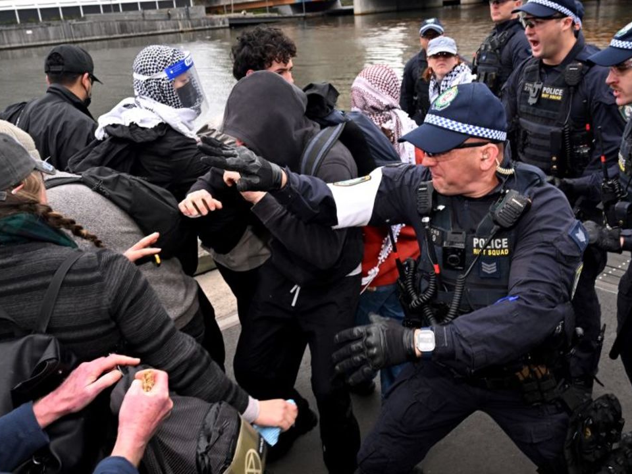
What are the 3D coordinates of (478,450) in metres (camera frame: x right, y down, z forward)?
(0.86, 1.14, 3.03)

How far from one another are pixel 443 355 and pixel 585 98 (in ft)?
7.97

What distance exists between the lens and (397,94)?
3851 mm

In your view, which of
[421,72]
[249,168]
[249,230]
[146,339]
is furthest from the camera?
[421,72]

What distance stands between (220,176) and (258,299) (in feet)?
2.03

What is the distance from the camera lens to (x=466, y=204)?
223cm

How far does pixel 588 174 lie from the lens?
11.9 ft

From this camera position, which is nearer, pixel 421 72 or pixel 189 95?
pixel 189 95

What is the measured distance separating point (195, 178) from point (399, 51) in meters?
25.8

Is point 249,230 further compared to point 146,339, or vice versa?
point 249,230

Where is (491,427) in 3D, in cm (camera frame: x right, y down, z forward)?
(98, 106, 316)

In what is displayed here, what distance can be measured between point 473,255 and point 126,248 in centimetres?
139

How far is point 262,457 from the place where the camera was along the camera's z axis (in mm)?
1880

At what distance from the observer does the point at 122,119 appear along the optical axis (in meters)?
2.85

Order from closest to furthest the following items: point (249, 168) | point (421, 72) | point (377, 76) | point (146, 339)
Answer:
point (146, 339) → point (249, 168) → point (377, 76) → point (421, 72)

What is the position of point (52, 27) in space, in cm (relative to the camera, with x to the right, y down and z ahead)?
(-1756, -1401, 4004)

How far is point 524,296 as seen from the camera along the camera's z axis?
6.42ft

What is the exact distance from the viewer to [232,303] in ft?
14.9

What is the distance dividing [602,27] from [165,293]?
30.3m

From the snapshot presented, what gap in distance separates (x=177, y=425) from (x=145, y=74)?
1950 millimetres

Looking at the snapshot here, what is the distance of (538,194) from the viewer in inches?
84.6

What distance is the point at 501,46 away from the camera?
5862 mm
